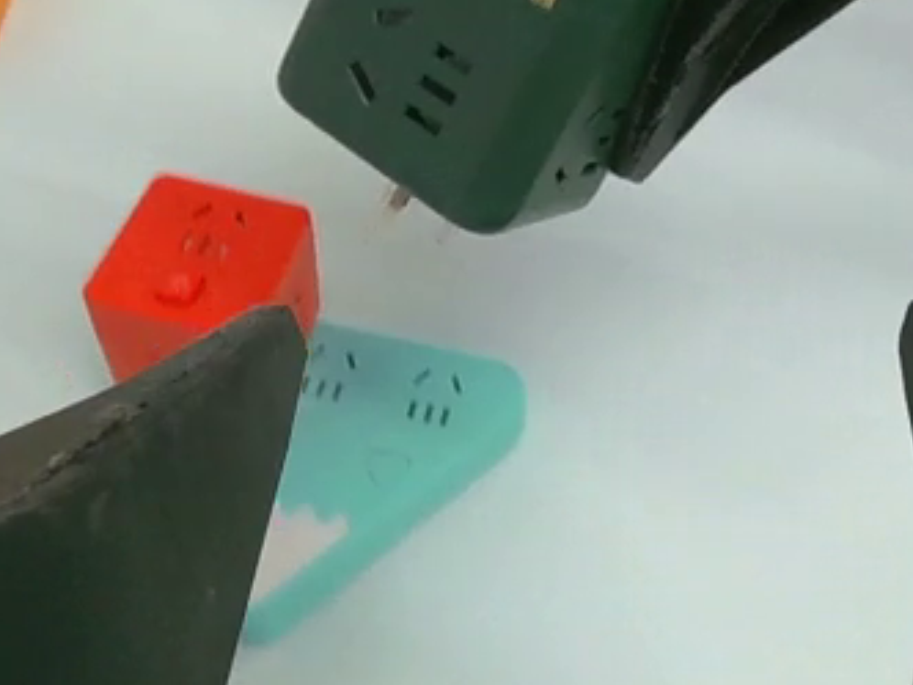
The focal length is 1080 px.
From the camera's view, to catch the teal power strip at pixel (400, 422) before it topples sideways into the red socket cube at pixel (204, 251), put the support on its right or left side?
left

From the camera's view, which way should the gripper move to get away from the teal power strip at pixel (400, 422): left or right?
right

